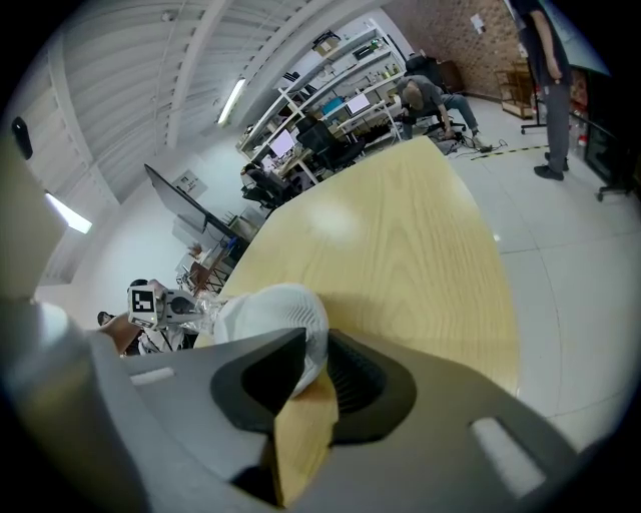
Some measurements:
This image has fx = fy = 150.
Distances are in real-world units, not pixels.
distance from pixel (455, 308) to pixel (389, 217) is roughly 0.13 m
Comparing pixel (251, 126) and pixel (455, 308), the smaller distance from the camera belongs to pixel (455, 308).
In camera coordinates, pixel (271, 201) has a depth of 2.59 m.
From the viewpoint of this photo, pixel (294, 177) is 2.45 m away.
